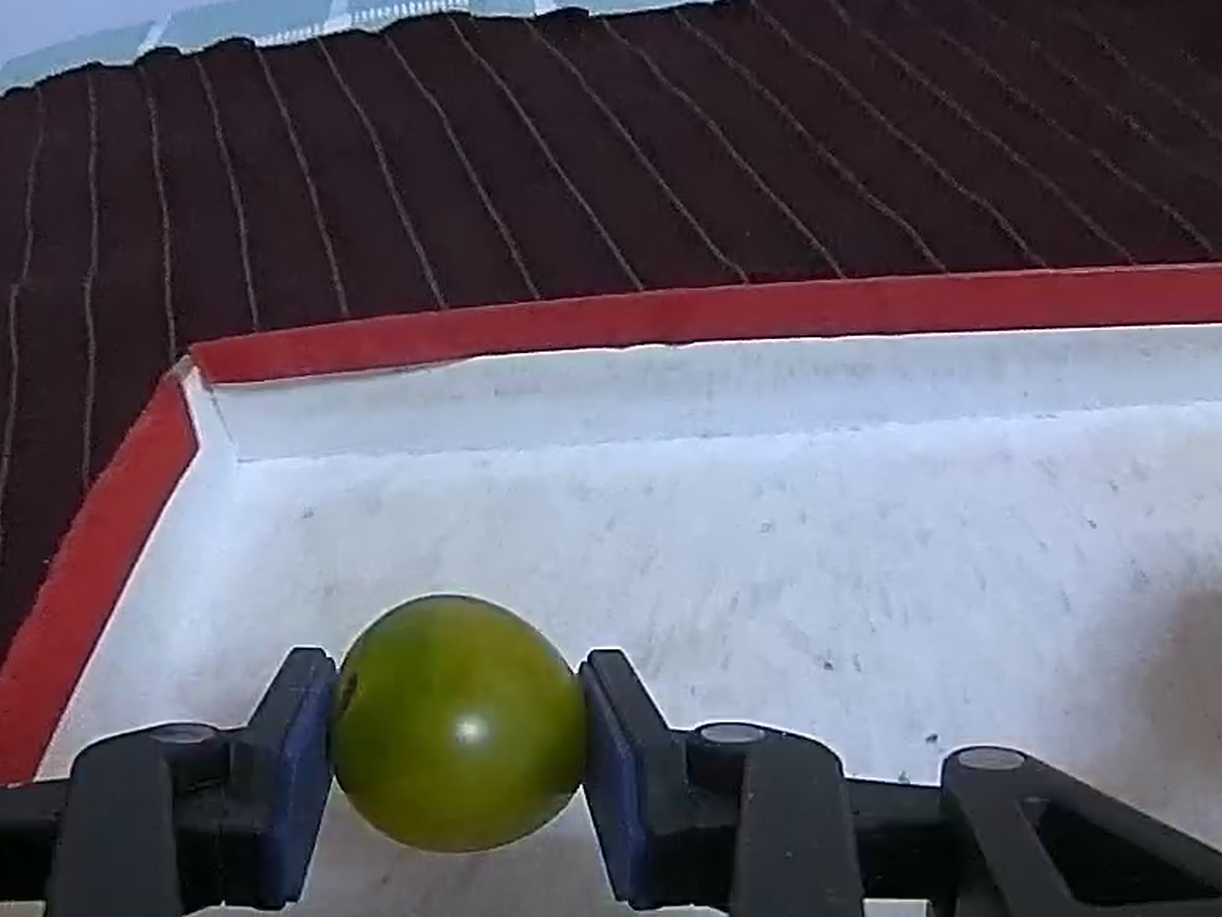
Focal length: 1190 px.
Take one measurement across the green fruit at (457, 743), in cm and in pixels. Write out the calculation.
True span ≈ 3.1 cm
Edges: (457, 596), (457, 851)
Apparent span = 851 - 596 = 255 px
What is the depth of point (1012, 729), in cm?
18.1
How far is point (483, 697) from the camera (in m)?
0.131
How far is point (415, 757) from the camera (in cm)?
13.0
